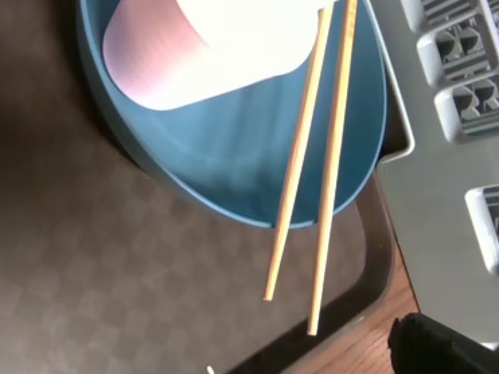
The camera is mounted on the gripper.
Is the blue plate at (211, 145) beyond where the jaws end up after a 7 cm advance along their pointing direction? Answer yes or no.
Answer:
Yes
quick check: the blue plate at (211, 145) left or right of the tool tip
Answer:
Confirmed: right.
